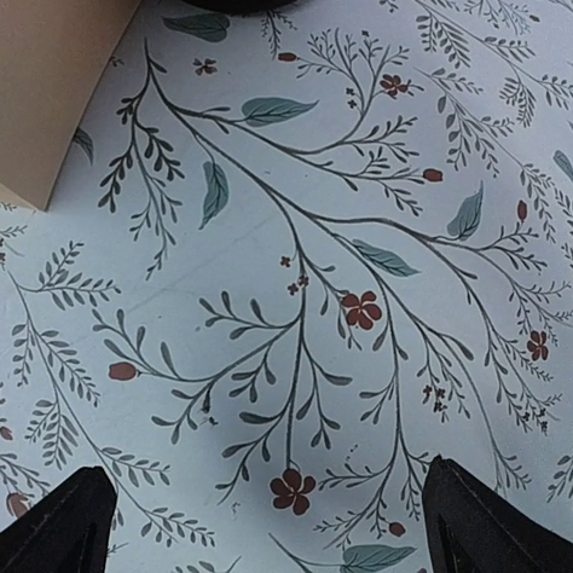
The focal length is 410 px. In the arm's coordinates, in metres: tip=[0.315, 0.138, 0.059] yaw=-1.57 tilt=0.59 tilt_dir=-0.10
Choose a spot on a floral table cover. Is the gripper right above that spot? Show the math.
Floral table cover: pixel (335, 253)
Where the gripper would land: (256, 441)
Gap right in the image ~ 0.032 m
Gap up in the image ~ 0.071 m
Image right, in the arm's axes = (cos(yaw), sin(yaw)) = (cos(-1.57), sin(-1.57)) = (0.001, -1.000)
Image up, in the arm's axes = (-sin(yaw), cos(yaw)) = (1.000, 0.001)
Move = gap right * image right + gap up * image up = 0.032 * (0.001, -1.000) + 0.071 * (1.000, 0.001) = (0.071, -0.032) m
New position = tip + move = (0.315, 0.138) + (0.071, -0.032) = (0.386, 0.106) m
Length of the move = sqrt(0.071**2 + (-0.032)**2) = 0.078 m
Lined up (within 0.02 m)? 0.078 >= 0.02, so no
